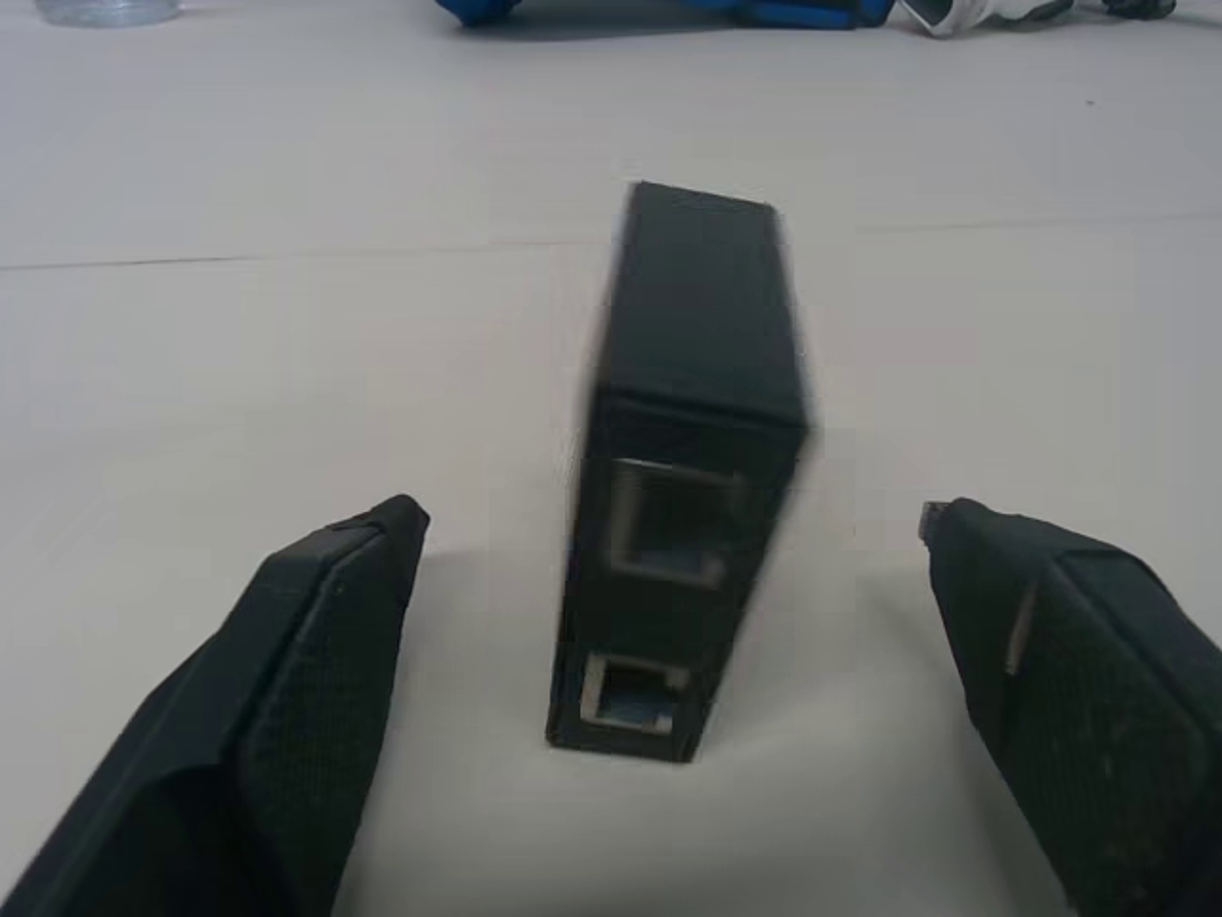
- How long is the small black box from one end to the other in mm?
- ~73 millimetres
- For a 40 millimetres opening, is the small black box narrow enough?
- yes
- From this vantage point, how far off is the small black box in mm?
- ~71 millimetres
